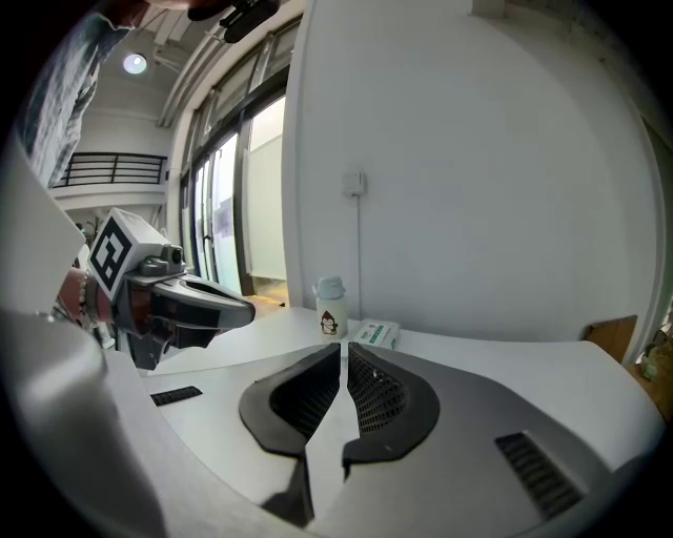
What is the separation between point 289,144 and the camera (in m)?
0.65

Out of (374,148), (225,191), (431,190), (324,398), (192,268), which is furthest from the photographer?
(192,268)

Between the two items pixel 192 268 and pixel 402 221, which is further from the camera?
pixel 192 268

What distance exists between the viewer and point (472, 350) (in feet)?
1.03

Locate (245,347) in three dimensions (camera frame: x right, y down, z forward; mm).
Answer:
(-285, 239, 404)

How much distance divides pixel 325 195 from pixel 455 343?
0.69 metres

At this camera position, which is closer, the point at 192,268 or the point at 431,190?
the point at 431,190

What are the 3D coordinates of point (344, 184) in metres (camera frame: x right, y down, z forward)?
(0.012, -0.317, 0.567)

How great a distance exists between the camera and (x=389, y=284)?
57.3 cm

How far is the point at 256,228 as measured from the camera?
135.7cm

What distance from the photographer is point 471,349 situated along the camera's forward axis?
0.32 meters

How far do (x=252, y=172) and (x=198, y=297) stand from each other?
1.68 meters

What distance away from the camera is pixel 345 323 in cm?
42.3

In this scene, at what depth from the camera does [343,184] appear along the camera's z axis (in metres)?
0.57

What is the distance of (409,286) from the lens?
1.775 ft

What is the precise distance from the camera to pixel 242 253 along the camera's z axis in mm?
1431

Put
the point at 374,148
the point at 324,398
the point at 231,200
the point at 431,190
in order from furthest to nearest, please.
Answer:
1. the point at 231,200
2. the point at 374,148
3. the point at 431,190
4. the point at 324,398

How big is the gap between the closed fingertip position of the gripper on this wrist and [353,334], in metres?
0.29

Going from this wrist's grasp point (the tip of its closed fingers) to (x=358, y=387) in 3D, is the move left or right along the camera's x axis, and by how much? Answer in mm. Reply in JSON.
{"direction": "right", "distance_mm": 18}

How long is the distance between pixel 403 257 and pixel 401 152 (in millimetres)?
380

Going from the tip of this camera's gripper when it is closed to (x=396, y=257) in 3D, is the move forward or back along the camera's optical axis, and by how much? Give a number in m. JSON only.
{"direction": "forward", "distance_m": 0.441}

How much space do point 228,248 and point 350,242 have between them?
5.302ft

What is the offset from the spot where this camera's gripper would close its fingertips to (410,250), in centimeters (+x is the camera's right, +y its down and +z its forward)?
(24.6, -11.1, 41.6)

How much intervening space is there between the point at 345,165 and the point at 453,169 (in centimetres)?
39.9

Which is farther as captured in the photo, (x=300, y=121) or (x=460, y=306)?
(x=300, y=121)

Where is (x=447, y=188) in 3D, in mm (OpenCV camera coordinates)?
(347, -258, 433)

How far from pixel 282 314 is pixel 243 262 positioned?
1122 millimetres
